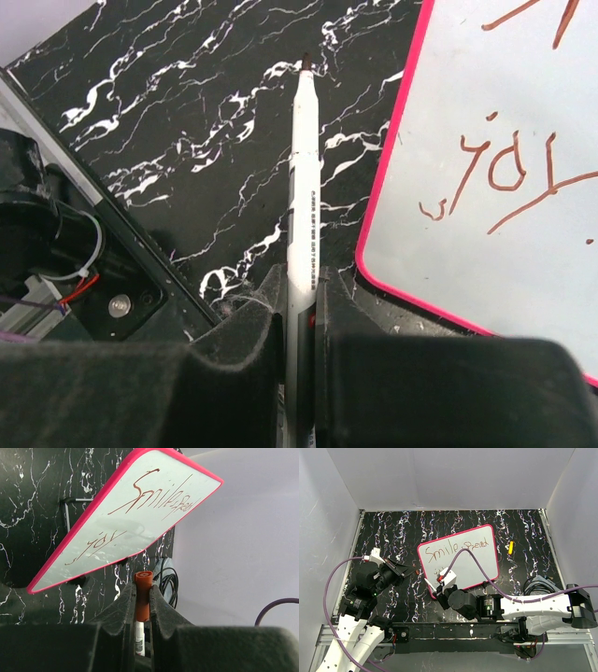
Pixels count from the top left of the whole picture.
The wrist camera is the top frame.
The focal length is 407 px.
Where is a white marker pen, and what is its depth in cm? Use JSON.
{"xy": [302, 205], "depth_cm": 12.7}
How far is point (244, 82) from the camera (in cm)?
41.7
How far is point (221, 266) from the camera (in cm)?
35.3
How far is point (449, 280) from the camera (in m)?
0.281
